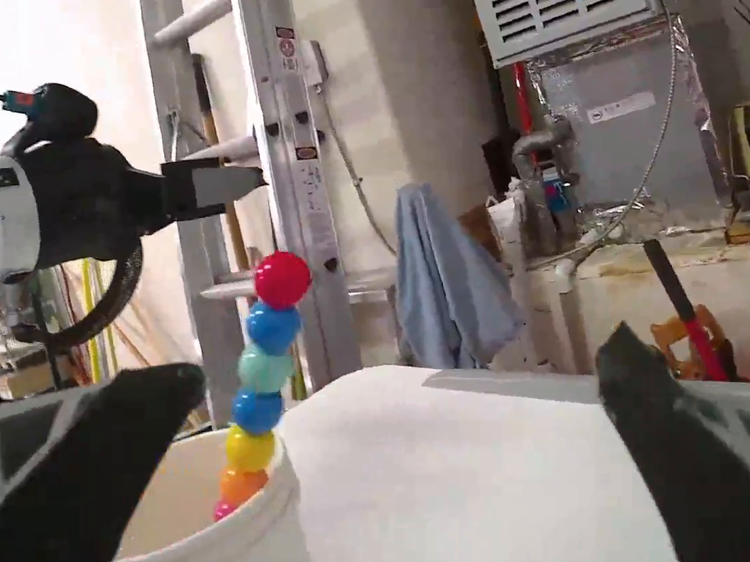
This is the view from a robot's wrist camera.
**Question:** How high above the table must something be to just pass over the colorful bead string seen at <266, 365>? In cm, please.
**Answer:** roughly 19.7 cm

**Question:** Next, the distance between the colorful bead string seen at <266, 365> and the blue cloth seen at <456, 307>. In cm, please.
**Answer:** roughly 105.3 cm

